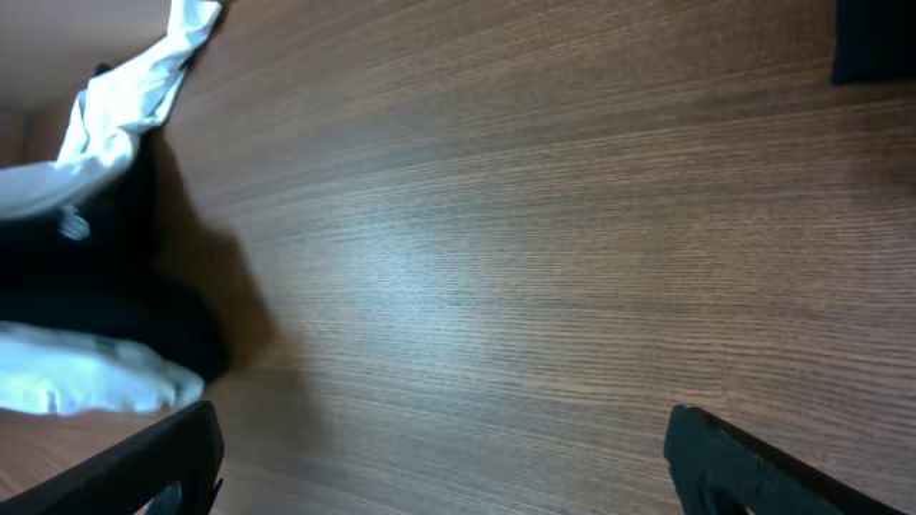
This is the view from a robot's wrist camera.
how far from the black garment at [892, 55] are the gripper tips right now
Answer:
Estimated at 250 mm.
Relative to the hand, does the white fabric at [72, 372] fall on the left or right?
Answer:
Confirmed: left.
How far must the jaws travel forward to reach the level of the white fabric at [72, 372]?
Answer:
The white fabric at [72, 372] is 198 mm ahead.
